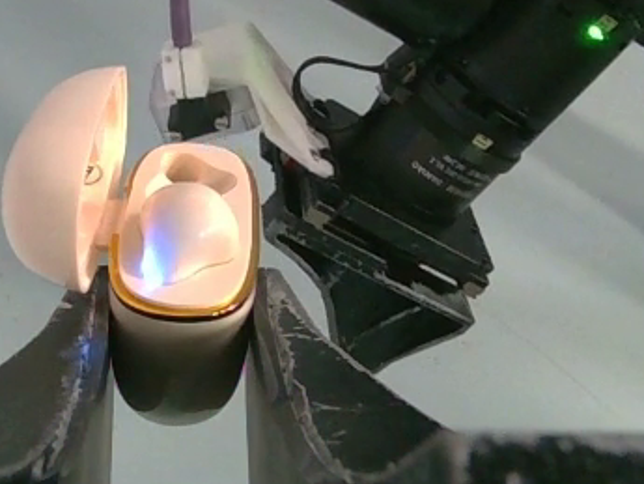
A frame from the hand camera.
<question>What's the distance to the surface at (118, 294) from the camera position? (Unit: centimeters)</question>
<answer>Relative to the camera, the surface at (118, 294) sits at a depth of 11.6 centimeters.</answer>
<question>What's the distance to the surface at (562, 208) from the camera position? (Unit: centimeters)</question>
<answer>Relative to the camera, the surface at (562, 208) sits at a depth of 59.4 centimeters.</answer>
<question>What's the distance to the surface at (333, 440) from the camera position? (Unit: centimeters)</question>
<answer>Relative to the camera, the surface at (333, 440) sits at a depth of 8.0 centimeters.</answer>
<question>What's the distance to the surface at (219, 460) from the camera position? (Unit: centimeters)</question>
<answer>Relative to the camera, the surface at (219, 460) sits at a depth of 41.5 centimeters.</answer>
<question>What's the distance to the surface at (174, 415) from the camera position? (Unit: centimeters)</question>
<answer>Relative to the camera, the surface at (174, 415) sits at a depth of 13.1 centimeters.</answer>
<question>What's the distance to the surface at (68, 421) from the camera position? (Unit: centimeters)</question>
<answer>Relative to the camera, the surface at (68, 421) sits at a depth of 8.1 centimeters.</answer>
